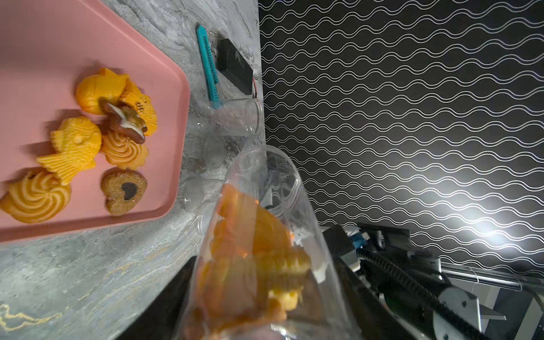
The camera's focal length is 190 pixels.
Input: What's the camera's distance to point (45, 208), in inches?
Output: Point (45, 208) sits about 6.4 inches away.
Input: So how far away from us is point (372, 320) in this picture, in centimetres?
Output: The depth is 6.0 centimetres.
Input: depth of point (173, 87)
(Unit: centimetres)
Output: Close to 30.4 centimetres.
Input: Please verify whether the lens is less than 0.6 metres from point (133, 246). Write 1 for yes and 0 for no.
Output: 1
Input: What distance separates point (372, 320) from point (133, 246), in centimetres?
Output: ~29.2 centimetres
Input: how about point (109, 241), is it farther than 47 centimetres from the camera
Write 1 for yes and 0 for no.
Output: 0
